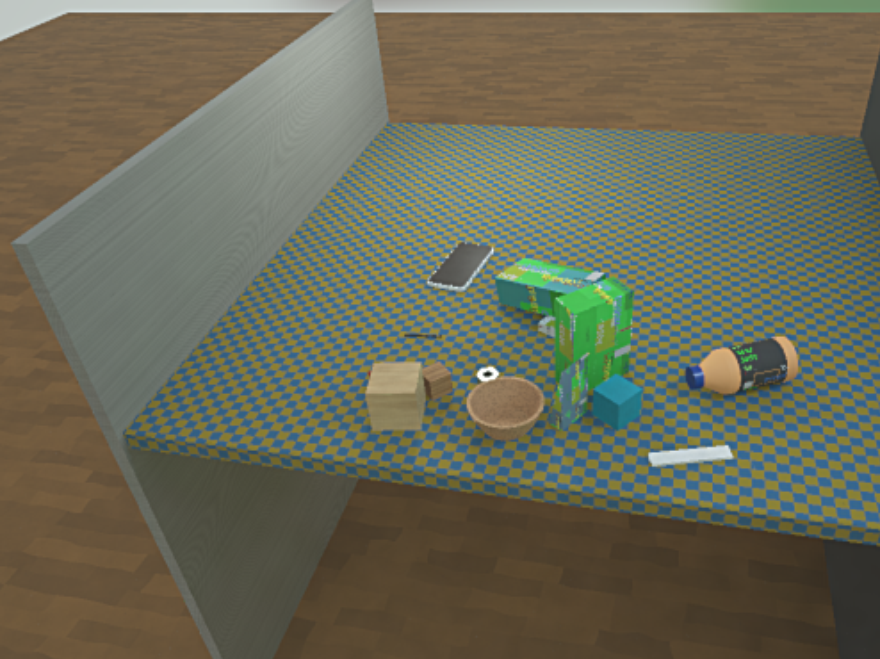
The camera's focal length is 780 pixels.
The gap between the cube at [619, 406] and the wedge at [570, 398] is 10 mm.
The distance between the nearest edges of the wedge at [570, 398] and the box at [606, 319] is 12 mm.
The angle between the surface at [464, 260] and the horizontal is 0 deg.
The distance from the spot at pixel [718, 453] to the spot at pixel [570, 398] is 189 mm.
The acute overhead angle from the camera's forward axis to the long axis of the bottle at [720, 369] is 83 deg.
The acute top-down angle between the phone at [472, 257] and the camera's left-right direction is 65 deg.
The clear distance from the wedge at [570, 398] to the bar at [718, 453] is 106 mm.
